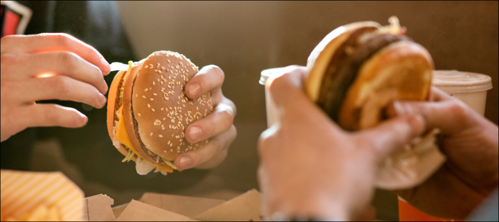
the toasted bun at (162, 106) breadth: 4 inches
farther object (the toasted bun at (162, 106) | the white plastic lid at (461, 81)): the white plastic lid
